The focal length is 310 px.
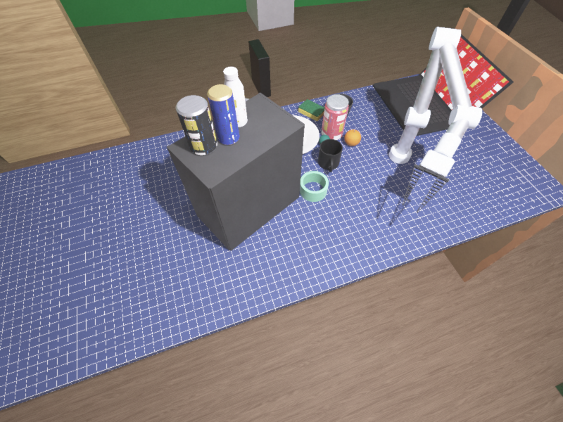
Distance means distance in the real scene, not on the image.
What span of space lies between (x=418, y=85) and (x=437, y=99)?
11.1 centimetres

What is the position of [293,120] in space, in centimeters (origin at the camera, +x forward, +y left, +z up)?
(79.3, -3.0, 23.2)

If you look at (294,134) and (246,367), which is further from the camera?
(246,367)

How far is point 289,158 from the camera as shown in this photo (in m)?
0.84

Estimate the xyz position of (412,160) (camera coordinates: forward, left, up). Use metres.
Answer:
(1.139, -0.481, 0.188)

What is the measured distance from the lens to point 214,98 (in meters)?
0.64

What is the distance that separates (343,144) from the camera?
3.880 ft

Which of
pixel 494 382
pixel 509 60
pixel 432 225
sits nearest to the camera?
pixel 432 225

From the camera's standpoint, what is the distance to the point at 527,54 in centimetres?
106.1

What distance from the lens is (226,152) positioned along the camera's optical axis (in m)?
0.73

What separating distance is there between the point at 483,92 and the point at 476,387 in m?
1.30

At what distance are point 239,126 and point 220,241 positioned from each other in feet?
1.21

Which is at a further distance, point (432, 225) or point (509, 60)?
point (509, 60)

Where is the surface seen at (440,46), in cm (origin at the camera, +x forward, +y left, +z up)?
(85.4, -44.0, 45.4)

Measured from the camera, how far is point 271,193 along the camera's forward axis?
88.8 centimetres

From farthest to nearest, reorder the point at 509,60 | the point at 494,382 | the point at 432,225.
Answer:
the point at 494,382
the point at 509,60
the point at 432,225

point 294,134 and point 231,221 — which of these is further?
point 231,221

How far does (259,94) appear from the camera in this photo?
85.0cm

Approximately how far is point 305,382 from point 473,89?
4.712 feet

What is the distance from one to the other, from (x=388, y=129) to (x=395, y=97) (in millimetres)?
190

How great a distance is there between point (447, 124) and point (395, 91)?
0.869 feet

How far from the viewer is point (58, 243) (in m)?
0.96

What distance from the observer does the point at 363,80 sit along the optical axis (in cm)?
266.9
